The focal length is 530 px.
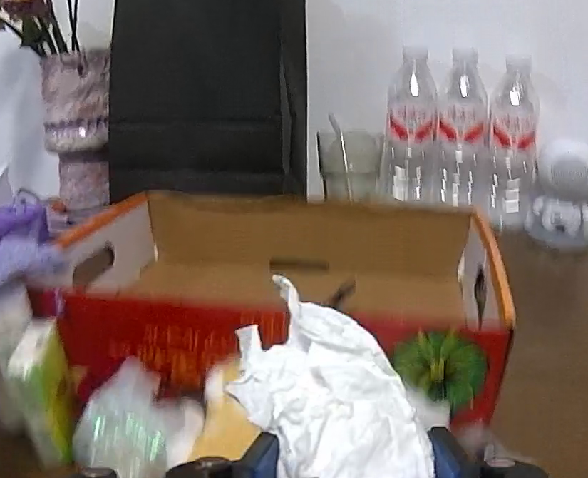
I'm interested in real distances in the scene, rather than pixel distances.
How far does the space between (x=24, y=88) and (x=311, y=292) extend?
724 millimetres

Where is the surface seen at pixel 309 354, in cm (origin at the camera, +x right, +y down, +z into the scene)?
(0.4, 3.1, 14.2)

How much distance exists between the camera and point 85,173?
72.7 centimetres

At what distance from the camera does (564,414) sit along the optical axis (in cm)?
28.2

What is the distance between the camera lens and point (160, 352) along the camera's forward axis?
30.2 cm

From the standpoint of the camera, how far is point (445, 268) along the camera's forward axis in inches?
18.63

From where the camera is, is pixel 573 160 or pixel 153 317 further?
pixel 573 160

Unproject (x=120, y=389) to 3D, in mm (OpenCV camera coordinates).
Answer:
(-82, 67, 229)

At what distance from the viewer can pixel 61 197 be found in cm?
75.5

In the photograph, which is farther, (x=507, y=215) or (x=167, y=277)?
(x=507, y=215)

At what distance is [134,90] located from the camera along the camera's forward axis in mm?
650

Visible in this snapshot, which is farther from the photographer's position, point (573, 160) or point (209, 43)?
point (209, 43)

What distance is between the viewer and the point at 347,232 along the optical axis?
48.7 cm

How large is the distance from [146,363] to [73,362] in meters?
0.053

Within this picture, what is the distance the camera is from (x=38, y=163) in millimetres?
884

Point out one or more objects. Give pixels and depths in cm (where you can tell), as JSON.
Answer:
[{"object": "crumpled white tissue", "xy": [346, 427], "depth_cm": 11.9}, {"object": "open cardboard box", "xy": [487, 290]}]

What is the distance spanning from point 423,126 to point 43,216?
1.447 ft

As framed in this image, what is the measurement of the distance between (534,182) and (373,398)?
55.7 cm
